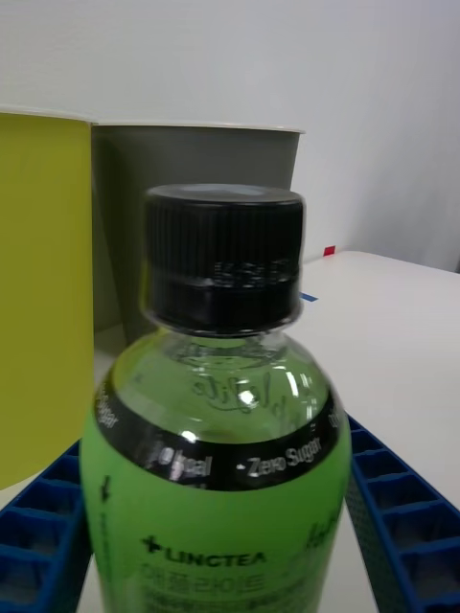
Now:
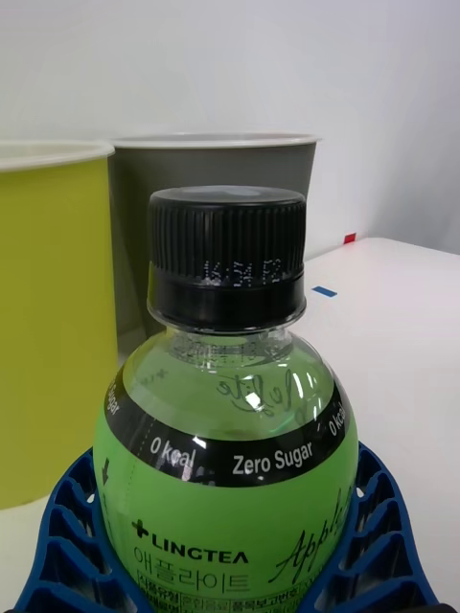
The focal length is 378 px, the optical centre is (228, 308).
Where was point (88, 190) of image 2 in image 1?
[68, 153]
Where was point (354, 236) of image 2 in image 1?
[333, 248]
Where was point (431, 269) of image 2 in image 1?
[408, 279]
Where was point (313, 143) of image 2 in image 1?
[297, 133]
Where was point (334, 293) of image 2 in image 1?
[316, 298]
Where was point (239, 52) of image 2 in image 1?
[223, 58]
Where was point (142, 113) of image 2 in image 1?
[126, 108]
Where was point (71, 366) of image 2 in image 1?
[42, 342]
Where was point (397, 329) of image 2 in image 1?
[377, 331]
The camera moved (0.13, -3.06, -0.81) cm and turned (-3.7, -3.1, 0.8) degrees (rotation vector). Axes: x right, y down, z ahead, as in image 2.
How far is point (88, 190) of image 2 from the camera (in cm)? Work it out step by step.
In image 1: (68, 153)
Lens distortion: small
Corrected for the turn = (68, 153) rotated by (3.7, 3.1, -0.8) degrees = (85, 130)
Shift in y = 130 - 190 = -60 px
Pixels from centre = 130 - 308 = -178 px
Depth = (focal length × move down - pixels from centre × move ahead) / shift = (378 × (-3.06) - (-178) × (-0.81)) / (-60) = (-1156.68 - 144.18) / (-60) = -1300.86 / (-60) = 21.7 cm
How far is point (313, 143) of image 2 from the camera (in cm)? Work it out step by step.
In image 1: (297, 133)
Lens distortion: small
Corrected for the turn = (297, 133) rotated by (3.7, 3.1, -0.8) degrees = (318, 99)
Shift in y = 99 - 143 = -44 px
Pixels from centre = 99 - 308 = -209 px
Depth = (focal length × move down - pixels from centre × move ahead) / shift = (378 × (-3.06) - (-209) × (-0.81)) / (-44) = (-1156.68 - 169.29) / (-44) = -1325.97 / (-44) = 30.1 cm
